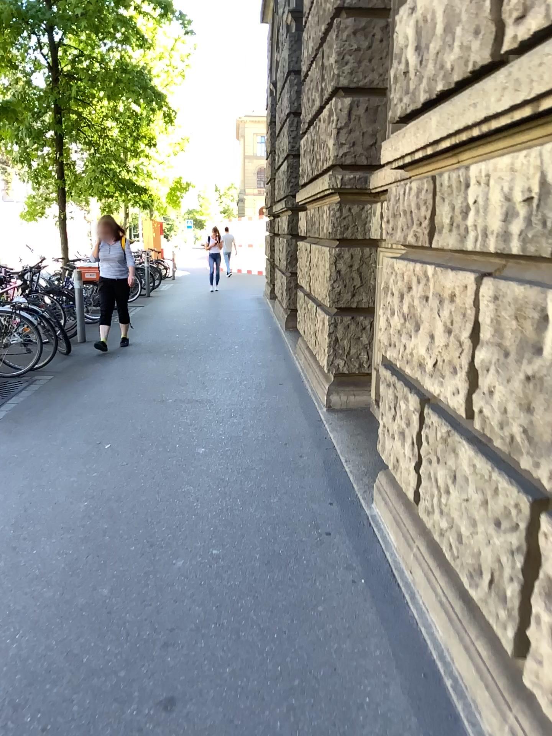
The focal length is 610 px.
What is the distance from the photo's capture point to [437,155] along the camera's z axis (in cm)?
228

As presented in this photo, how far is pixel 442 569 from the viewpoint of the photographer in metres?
2.12

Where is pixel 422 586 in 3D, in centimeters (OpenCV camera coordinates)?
(54, 82, 229)

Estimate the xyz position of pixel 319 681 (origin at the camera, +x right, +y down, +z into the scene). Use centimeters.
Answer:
(13, 100, 195)

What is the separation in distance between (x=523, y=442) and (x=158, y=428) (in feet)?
10.8

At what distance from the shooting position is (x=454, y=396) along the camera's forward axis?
6.43 ft

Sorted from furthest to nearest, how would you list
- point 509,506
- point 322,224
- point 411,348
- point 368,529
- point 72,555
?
point 322,224, point 368,529, point 72,555, point 411,348, point 509,506

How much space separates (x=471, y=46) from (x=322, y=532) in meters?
2.08

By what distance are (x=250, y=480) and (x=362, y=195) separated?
6.71 feet

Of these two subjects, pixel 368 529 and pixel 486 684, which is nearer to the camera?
pixel 486 684

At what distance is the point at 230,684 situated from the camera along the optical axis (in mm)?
1936

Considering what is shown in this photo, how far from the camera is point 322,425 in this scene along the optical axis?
441 centimetres

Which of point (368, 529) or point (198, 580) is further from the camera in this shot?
point (368, 529)

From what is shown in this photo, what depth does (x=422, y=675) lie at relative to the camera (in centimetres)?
197

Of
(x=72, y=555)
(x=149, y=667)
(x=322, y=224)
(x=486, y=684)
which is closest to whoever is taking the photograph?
(x=486, y=684)

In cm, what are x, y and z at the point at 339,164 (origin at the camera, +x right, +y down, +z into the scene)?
(43, -141, 428)

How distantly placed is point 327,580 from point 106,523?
1.17 meters

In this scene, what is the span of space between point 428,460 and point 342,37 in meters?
3.31

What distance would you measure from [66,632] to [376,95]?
3566 millimetres

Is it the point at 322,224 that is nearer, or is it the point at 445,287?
the point at 445,287

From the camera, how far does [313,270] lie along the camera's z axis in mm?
4867

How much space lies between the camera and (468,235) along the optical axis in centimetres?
180

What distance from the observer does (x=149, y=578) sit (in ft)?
8.30
